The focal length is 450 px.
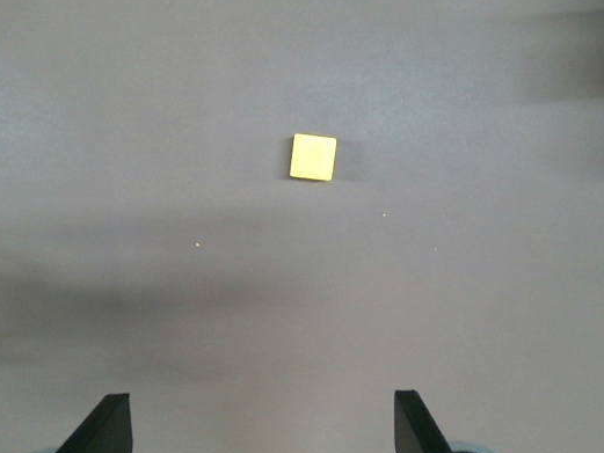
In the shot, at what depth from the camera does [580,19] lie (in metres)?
0.55

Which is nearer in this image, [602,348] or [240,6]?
[240,6]

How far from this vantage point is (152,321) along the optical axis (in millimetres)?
608

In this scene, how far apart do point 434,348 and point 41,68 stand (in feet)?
2.06

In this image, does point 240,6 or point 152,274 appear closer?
point 240,6

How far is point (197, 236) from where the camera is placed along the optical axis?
1.934ft

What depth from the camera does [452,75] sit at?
556mm

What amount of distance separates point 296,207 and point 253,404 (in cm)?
28.7

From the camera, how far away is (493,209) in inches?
22.90

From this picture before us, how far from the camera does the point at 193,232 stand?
0.59 meters

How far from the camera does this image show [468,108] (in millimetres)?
562

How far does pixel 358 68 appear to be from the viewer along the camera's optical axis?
0.56 metres

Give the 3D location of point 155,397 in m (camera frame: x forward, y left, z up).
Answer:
(0.626, 0.208, -0.244)

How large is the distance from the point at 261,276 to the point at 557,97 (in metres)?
0.43

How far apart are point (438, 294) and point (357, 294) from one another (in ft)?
0.35

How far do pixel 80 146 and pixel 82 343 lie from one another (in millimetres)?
271

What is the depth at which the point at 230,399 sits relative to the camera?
24.62 inches

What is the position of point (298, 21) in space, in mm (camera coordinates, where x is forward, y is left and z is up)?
(547, 4, 248)

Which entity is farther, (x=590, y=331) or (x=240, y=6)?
(x=590, y=331)

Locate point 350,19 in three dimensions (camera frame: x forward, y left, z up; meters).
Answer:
(0.547, -0.059, 0.251)

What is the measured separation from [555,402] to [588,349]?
0.287ft
